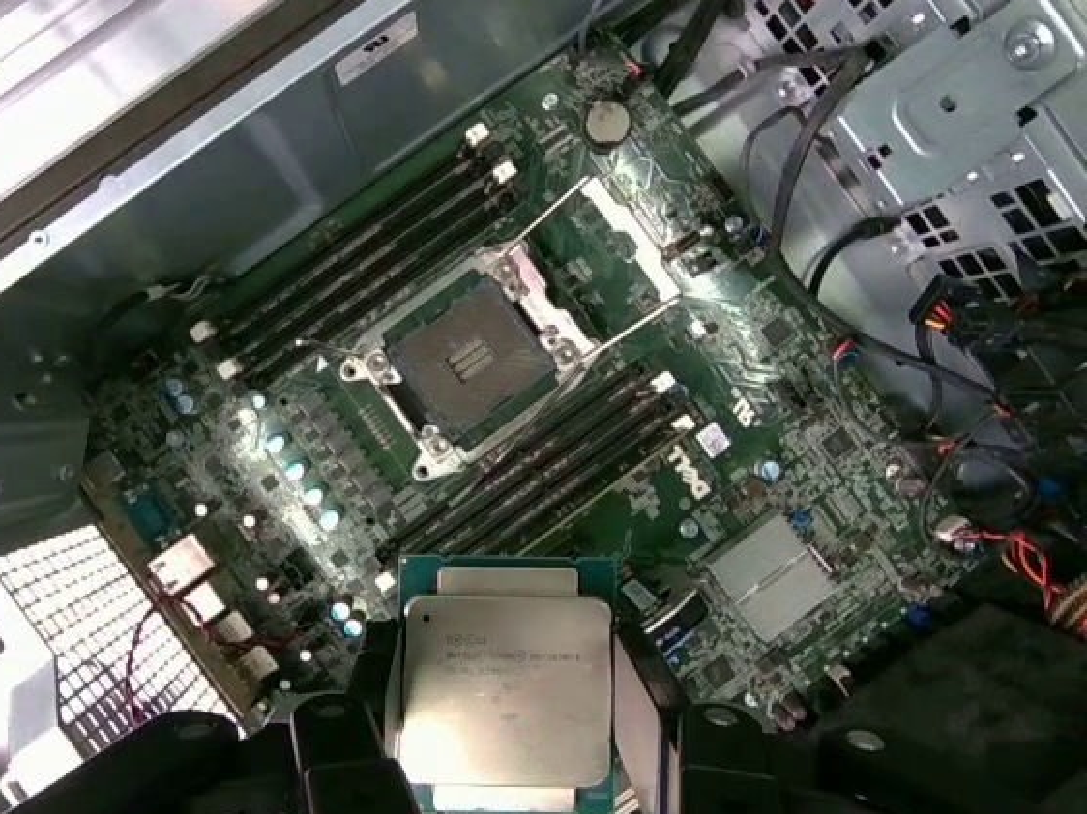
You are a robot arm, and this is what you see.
**Question:** Is the 3 cm finger gap too small to fit the chip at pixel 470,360? Reply YES or NO.
**Answer:** YES

**Question:** camera frame: the location of the chip at pixel 470,360 relative to the motherboard at pixel 534,347, as left/right, up/down, forward/back distances? Use cm.
**Answer:** left: 2.9; down: 0.6; forward: 0.0

